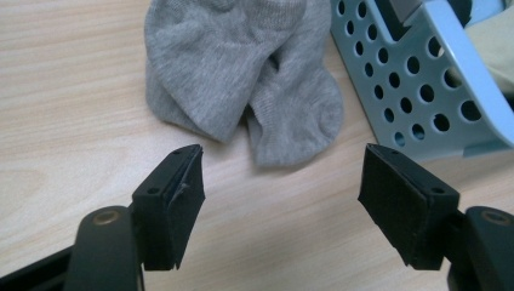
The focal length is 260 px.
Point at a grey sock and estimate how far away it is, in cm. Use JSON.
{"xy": [243, 85], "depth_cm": 12.8}
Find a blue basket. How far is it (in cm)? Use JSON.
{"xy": [426, 85], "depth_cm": 12.4}
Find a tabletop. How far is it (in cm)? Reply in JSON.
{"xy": [74, 121], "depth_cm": 14.7}
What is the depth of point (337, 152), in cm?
16.8
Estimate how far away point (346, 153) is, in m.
0.17
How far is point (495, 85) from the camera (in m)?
0.09
